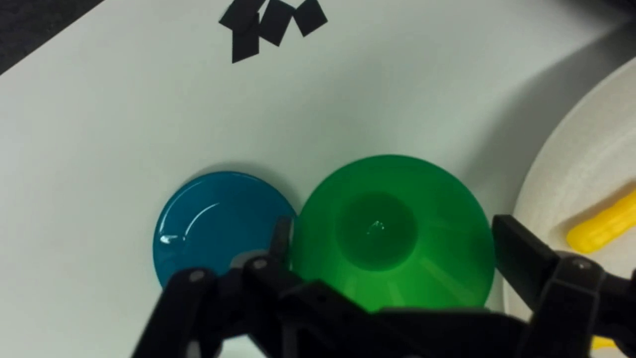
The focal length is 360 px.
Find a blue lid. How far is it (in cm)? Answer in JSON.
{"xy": [218, 224], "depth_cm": 22.7}
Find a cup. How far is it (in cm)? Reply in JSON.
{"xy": [380, 230], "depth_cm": 15.5}
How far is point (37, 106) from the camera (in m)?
0.255
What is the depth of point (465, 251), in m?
0.150
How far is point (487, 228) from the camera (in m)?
0.152
